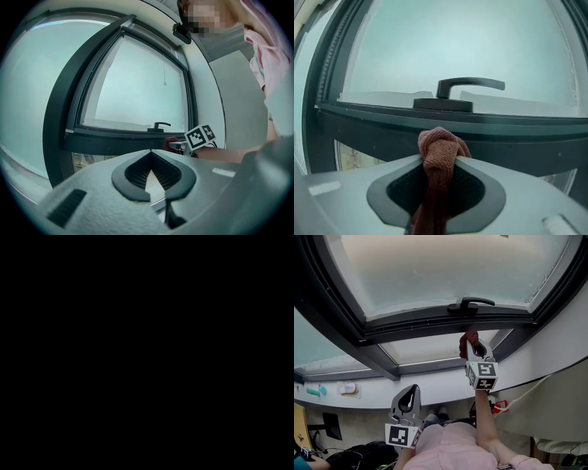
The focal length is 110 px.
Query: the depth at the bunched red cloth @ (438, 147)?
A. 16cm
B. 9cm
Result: B.
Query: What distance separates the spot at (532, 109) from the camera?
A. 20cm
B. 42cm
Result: A.
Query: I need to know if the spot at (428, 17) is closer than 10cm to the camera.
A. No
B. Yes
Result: A.
